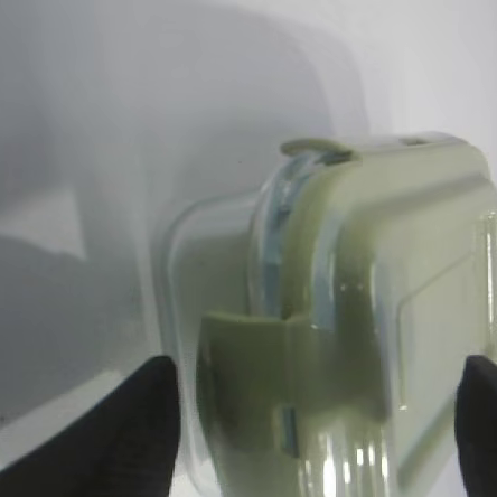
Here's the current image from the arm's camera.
How far does the lunch box @ [376, 325] lie from the point of view of this shot? In cm, please. No need to be exact.
Answer:
Roughly 12 centimetres.
sideways offset the lunch box @ [376, 325] vs gripper
In cm, please. No need to be exact.
Answer:
1 centimetre right.
In image space from the wrist cam, does the gripper go up or down toward the lunch box @ [376, 325]?
Answer:
Up.
